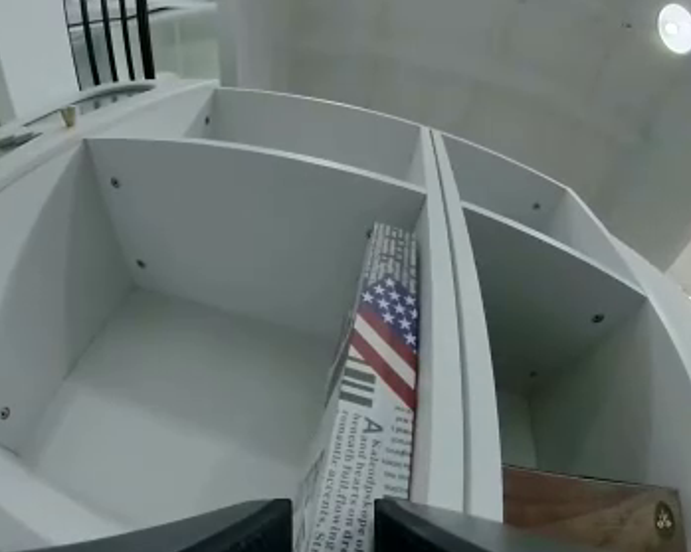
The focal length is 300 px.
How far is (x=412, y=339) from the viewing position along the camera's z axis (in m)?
0.163

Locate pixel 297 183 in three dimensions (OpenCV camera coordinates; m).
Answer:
(-0.045, -0.092, 0.294)

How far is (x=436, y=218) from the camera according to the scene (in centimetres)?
24.3

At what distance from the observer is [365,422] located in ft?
0.396

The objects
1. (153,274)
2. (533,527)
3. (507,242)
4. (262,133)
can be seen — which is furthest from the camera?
(262,133)

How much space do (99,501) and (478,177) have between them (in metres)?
0.725

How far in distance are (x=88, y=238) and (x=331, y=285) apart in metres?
0.319

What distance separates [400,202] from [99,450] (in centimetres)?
42.1

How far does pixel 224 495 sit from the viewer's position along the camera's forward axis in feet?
0.786

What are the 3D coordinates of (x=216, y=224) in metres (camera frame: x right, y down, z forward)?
(-0.147, -0.063, 0.335)

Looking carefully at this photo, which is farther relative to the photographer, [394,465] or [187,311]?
[187,311]

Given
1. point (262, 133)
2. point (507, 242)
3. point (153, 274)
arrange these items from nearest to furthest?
point (507, 242)
point (153, 274)
point (262, 133)

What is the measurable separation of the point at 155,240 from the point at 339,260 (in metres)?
0.246

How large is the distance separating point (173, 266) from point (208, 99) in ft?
1.124

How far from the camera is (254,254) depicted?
0.352m

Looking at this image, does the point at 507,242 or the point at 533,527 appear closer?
the point at 533,527

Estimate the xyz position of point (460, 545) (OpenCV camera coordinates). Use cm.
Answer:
(3.1, 6.6, 5.4)

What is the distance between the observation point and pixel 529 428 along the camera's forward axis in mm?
370

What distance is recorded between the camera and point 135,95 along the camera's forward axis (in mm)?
393

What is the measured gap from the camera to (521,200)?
0.533 meters

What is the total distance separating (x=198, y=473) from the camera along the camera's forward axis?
0.821 ft

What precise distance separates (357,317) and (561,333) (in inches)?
12.50
